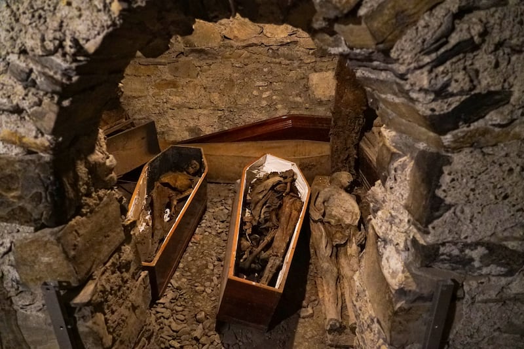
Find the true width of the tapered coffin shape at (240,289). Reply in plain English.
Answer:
About 0.47 meters, judging by the image.
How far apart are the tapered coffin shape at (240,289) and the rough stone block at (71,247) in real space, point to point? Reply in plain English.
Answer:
About 1.30 meters.
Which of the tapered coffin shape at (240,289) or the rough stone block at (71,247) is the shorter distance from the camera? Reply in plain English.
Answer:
Pretty sure it's the rough stone block.
